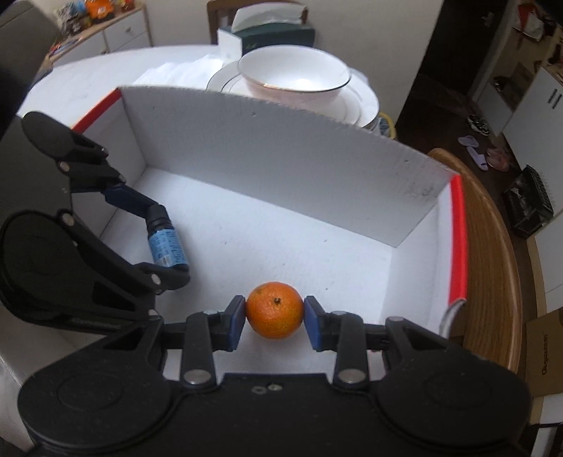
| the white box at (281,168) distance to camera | 20.1 cm |
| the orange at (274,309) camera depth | 13.6 cm |
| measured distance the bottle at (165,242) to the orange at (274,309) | 9.7 cm |
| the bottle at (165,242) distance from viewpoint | 17.9 cm |
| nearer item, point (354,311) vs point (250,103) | point (250,103) |
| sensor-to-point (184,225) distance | 23.1 cm |
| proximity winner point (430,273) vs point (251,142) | point (430,273) |
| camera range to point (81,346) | 17.1 cm |
